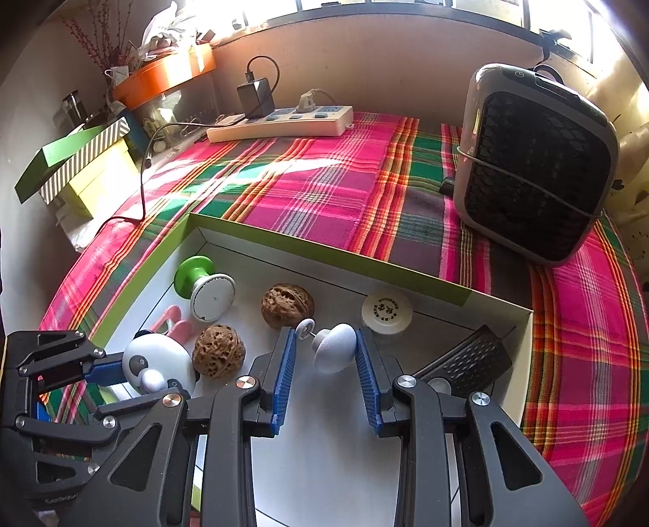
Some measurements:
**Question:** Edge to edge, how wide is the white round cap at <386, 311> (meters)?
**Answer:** 0.026 meters

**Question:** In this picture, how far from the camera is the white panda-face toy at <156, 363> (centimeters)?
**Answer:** 10.5 centimeters

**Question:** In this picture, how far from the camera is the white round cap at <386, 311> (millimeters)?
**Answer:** 122 millimeters

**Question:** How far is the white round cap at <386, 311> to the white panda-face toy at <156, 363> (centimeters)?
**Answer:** 12.5 centimeters

